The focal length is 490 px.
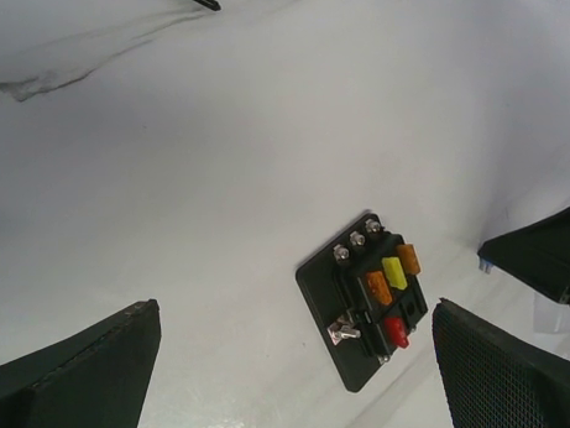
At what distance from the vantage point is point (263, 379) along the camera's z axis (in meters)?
0.241

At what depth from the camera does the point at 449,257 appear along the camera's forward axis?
347 millimetres

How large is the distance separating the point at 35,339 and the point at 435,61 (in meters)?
0.300

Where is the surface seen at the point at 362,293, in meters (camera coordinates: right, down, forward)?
(0.042, 0.043, 0.260)

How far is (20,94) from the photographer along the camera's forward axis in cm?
18.0

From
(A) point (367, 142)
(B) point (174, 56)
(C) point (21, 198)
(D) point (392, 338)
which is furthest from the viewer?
(A) point (367, 142)

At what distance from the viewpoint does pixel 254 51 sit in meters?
0.246

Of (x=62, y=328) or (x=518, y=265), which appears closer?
(x=62, y=328)

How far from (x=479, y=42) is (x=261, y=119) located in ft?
0.747

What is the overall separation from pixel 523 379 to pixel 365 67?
0.791ft

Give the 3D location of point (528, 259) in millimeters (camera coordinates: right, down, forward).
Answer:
(170, 32, 331)

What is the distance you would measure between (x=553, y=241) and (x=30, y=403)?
32.8 cm

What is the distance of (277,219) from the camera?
25.1cm

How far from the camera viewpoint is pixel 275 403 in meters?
0.245

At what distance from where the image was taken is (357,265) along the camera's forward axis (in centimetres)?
26.5

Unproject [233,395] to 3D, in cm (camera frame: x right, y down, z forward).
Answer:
(-2.5, 8.8, 23.0)

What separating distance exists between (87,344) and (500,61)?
40.1 cm

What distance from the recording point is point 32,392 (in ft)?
0.263

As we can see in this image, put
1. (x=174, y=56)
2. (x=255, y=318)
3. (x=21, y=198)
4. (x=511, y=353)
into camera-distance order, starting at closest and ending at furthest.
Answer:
1. (x=511, y=353)
2. (x=21, y=198)
3. (x=174, y=56)
4. (x=255, y=318)

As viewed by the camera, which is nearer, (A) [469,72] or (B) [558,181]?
(A) [469,72]

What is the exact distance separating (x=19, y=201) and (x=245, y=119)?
108mm

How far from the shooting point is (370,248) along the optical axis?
27.7cm

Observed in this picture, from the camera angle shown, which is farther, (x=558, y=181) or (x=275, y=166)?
(x=558, y=181)
